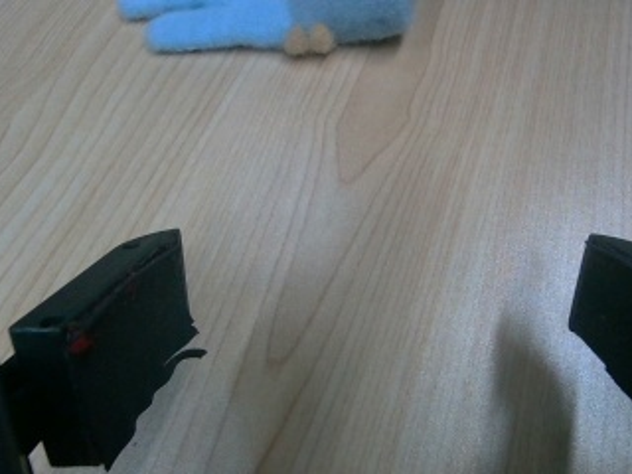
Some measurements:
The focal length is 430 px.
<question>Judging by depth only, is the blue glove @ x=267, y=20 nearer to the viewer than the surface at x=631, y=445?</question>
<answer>No</answer>
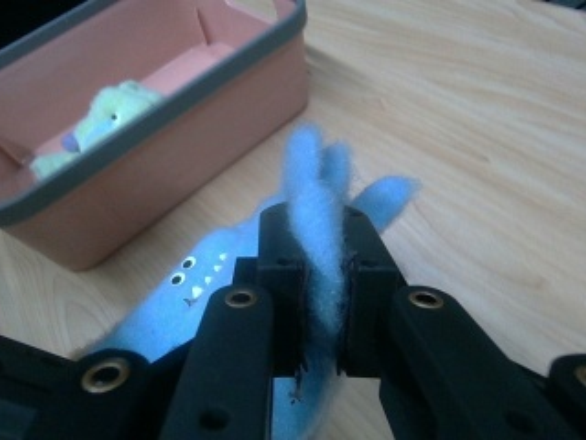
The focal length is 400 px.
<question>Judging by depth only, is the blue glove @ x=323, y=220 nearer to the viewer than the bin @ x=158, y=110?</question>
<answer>Yes</answer>
